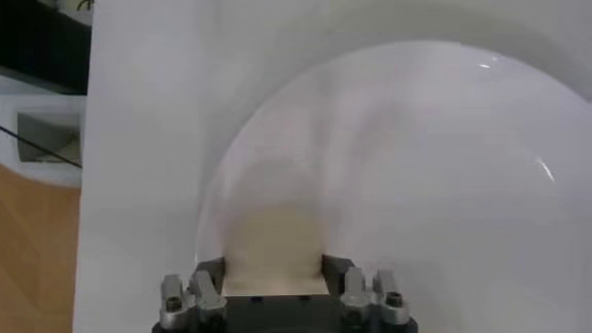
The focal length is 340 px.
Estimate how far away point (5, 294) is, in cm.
109.4
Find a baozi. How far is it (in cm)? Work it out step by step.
Location: (274, 245)
Edges: (224, 251), (322, 248)
Span in pixels = sqrt((322 - 224)^2 + (251 - 248)^2) = 98 px
Physical span ≈ 7.2 cm
Distance = focal length * physical span / span in pixels = 340 * 7.2 / 98 = 25.0 cm
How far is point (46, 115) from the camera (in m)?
0.848
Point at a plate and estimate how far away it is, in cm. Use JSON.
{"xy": [418, 173], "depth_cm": 25.0}
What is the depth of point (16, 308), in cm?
108.7
